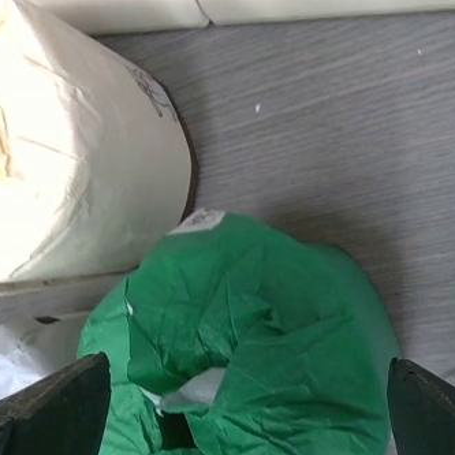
Suppose the left side of the image were blacked out. Would the cream roll at (21, 155) be hidden?
Answer: yes
Would the centre of the photo get closer to the cream roll at (21, 155) if the cream roll at (21, 155) were nudged slightly rightward?
Answer: yes
